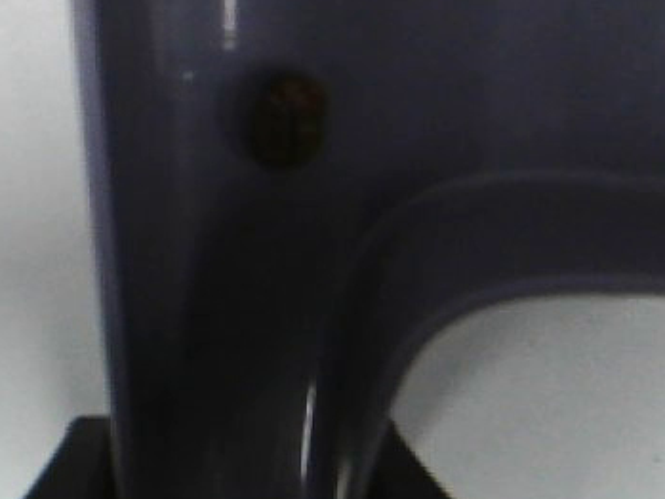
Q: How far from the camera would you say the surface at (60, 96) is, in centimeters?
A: I'd say 10.8 cm.
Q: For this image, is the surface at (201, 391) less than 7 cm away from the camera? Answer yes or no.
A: No
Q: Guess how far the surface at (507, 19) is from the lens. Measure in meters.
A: About 0.106 m.
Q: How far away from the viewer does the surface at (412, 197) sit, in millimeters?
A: Its depth is about 113 mm.
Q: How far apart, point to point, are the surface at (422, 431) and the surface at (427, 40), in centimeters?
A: Best guess: 5.5 cm.
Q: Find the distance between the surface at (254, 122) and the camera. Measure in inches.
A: The surface at (254, 122) sits about 4.2 in away.
